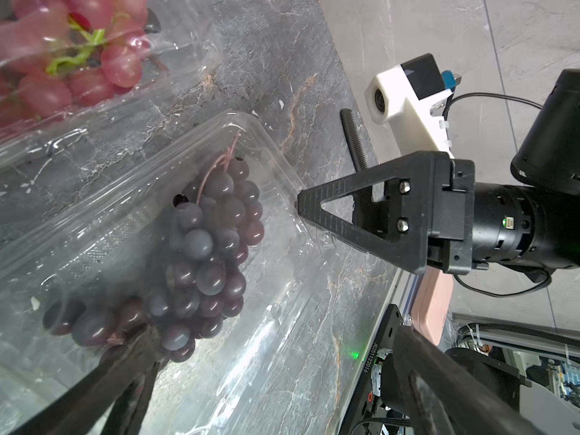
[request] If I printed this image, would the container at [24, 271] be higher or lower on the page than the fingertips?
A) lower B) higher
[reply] B
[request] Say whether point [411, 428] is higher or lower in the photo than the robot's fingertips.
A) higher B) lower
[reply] B
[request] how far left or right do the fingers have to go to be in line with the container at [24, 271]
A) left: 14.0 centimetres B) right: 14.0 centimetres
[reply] A
